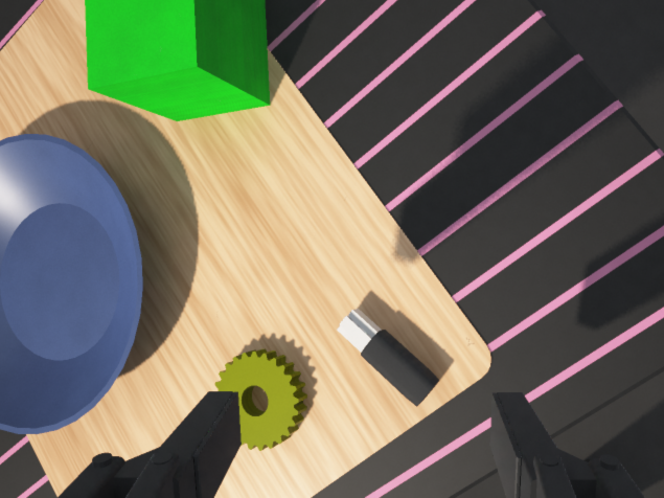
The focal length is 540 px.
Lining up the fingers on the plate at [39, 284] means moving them 18 cm left and 1 cm up.
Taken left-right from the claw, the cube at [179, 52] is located 7 cm left.
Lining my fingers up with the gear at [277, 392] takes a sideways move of 4 cm left.
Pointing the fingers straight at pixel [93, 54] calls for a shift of 12 cm left and 13 cm up.
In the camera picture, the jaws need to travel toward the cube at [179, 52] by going up.
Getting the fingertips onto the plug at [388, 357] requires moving 1 cm right, 0 cm up and 5 cm forward.
